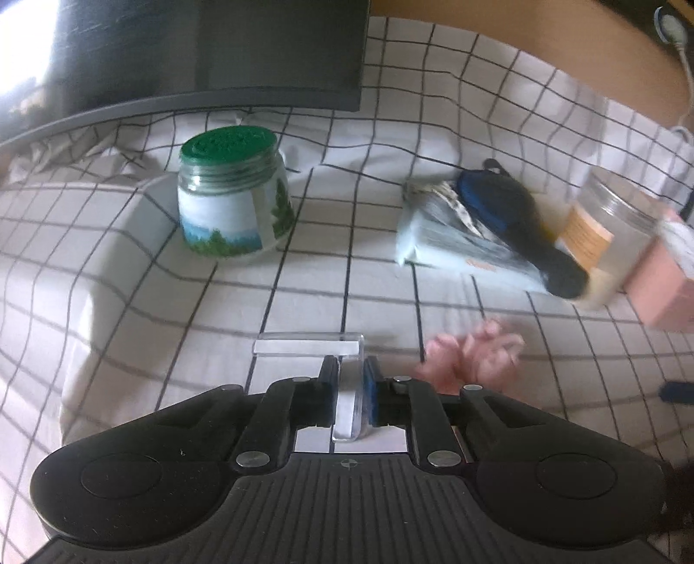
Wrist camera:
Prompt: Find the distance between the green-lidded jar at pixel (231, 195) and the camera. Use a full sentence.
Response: The distance from the camera to the green-lidded jar at pixel (231, 195) is 0.186 m.

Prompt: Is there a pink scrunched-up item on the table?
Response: Yes, there is.

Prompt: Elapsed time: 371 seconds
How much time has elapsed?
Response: The elapsed time is 371 seconds.

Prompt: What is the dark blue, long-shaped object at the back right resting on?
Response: It is resting on a pale, light-coloured package.

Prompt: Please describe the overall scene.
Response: A black gripper reaches over a table covered with a white cloth that has a dark grid pattern. A small clear piece is at the gripper's tips, with a pink scrunched item close by. Further back are a jar, a pale package with a dark blue object on it, another container and part of a dark screen-like panel.

